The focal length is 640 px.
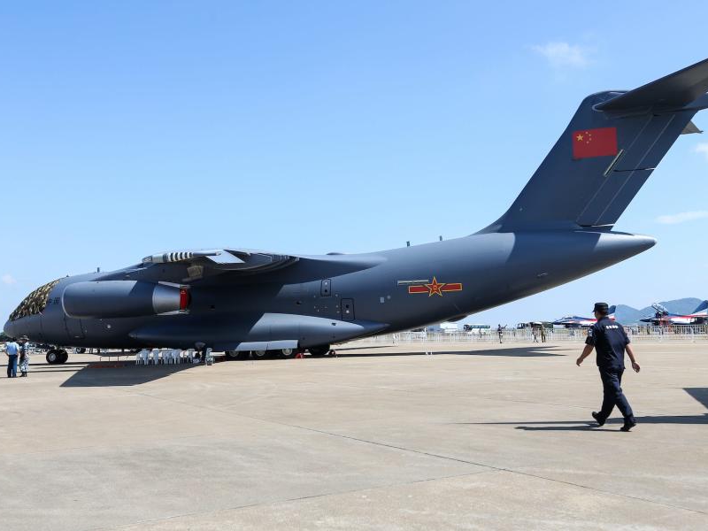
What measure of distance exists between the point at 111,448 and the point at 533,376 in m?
9.57

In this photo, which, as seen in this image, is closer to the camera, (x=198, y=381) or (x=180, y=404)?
(x=180, y=404)

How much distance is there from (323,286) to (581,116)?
10316 mm

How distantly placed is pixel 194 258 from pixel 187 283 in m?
3.48

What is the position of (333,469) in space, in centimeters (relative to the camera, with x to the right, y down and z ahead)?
(-17, 170, 538)

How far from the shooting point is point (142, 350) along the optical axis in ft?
84.7

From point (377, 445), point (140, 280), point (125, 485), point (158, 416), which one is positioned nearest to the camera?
point (125, 485)

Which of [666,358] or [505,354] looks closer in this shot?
[666,358]

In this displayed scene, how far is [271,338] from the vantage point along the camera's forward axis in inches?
892

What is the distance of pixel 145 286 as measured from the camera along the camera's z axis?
20.6 metres

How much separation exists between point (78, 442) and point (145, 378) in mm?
9890

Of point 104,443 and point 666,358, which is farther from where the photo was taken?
point 666,358

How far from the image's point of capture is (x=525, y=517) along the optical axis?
12.7 feet

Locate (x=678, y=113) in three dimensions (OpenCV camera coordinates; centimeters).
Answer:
(980, -458, 1945)

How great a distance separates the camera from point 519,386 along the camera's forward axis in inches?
466

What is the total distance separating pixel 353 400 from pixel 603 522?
22.2 ft

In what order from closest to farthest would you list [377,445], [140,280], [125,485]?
1. [125,485]
2. [377,445]
3. [140,280]

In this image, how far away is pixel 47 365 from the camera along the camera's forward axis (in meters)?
26.1

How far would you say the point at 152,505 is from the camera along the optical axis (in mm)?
4423

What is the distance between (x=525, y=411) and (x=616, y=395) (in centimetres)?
157

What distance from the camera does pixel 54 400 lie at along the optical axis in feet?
38.6

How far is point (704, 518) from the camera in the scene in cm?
373

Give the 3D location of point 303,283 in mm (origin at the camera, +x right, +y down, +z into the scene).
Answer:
(-1819, 651, 23053)
